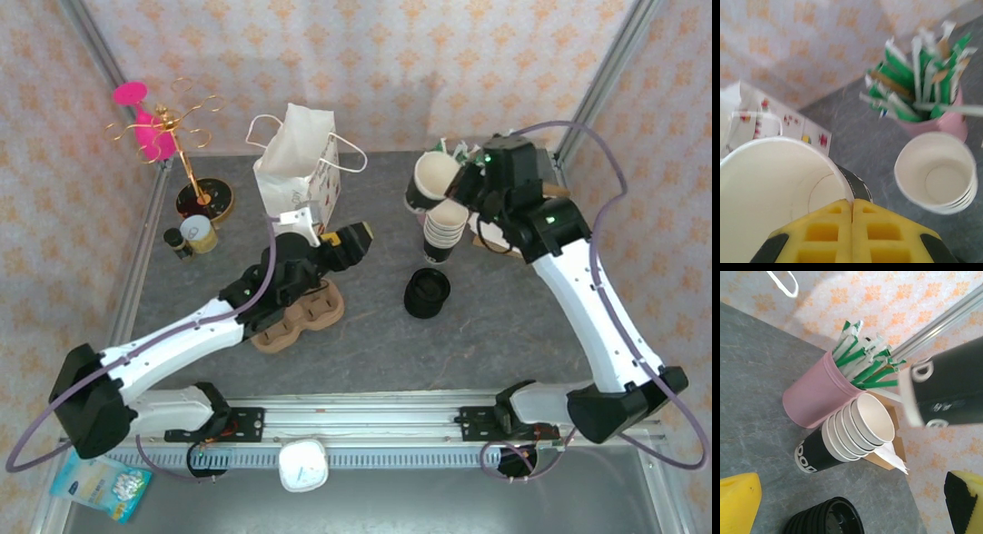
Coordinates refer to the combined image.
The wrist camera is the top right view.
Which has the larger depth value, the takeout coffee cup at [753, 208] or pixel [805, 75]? Pixel [805, 75].
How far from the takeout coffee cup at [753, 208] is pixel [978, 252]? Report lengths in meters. 0.359 m.
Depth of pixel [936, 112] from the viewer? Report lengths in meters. 0.289 m.
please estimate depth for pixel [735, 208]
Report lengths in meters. 0.126 m.
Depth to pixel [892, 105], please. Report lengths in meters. 0.269 m.
